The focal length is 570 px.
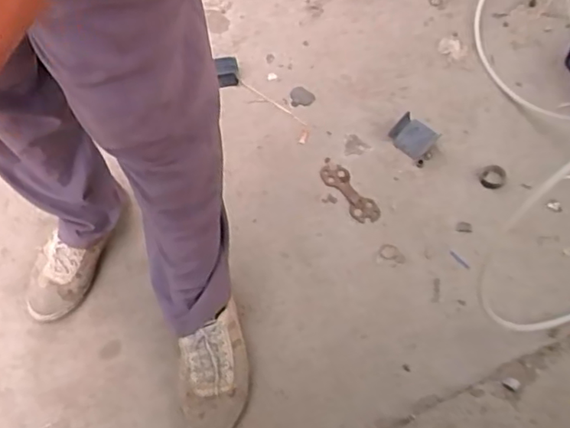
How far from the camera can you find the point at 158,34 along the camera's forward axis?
514mm

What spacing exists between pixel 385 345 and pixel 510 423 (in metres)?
0.210

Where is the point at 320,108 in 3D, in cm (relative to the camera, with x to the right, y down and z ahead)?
(7.4, -21.7, 116.5)

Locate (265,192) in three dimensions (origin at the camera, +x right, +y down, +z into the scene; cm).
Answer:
(-3.8, -4.1, 108.9)

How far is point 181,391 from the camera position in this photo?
880 millimetres

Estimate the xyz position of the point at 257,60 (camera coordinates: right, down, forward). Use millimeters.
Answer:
(-61, -339, 1244)

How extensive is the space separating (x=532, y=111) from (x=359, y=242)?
0.466 m

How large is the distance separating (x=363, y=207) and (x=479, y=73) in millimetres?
431

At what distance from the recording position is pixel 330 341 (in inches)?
36.83

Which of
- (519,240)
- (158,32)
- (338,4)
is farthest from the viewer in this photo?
(338,4)

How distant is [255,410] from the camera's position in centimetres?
87.6

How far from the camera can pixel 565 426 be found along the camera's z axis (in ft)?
2.800

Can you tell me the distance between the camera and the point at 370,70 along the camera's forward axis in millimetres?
1227

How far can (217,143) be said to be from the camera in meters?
0.693

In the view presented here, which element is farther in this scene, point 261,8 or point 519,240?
point 261,8

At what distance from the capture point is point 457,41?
1.199 meters

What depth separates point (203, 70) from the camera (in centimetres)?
62.2

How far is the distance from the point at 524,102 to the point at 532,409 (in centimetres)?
59.4

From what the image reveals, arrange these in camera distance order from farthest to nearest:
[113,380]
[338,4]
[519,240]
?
[338,4] > [519,240] > [113,380]

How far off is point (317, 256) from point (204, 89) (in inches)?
18.40

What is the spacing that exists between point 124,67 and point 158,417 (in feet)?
1.880

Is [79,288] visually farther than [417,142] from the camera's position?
No

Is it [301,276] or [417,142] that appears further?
[417,142]
